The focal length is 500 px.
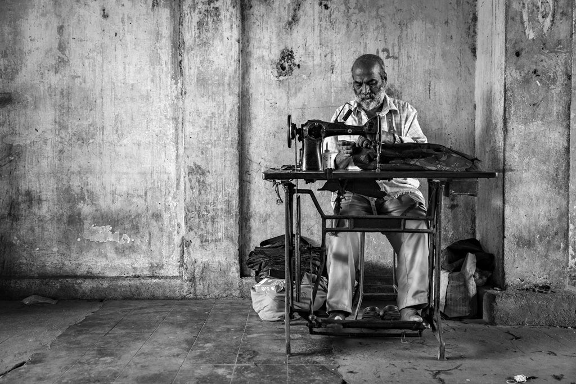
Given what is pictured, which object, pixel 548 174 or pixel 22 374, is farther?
pixel 548 174

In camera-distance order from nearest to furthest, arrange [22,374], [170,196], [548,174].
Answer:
1. [22,374]
2. [548,174]
3. [170,196]

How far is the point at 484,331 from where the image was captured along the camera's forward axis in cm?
329

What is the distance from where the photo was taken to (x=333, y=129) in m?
2.97

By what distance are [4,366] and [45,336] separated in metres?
0.48

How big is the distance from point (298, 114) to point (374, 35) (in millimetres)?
870

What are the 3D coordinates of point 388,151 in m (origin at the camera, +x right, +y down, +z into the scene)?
(0.57, -0.23, 2.88)

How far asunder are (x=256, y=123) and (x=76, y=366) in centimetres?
223

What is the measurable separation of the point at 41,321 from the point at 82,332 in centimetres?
47

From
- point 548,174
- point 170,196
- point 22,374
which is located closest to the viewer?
point 22,374

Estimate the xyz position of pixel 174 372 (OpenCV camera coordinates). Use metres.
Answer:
(-0.59, 0.94, 2.62)

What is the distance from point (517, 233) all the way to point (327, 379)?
72.5 inches

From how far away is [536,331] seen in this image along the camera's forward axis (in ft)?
10.8

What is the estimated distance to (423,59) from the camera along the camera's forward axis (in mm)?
4031

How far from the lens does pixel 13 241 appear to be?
13.6ft

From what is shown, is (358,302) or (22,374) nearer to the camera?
(22,374)

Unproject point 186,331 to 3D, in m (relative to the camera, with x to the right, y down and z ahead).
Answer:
(-0.66, 0.91, 3.27)

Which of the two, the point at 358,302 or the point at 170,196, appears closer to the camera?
the point at 358,302

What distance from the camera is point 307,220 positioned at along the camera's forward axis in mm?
4137

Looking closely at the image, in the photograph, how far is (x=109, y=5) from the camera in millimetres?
4051

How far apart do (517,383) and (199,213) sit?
2555mm

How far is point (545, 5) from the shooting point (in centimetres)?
346

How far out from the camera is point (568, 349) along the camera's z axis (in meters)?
2.97
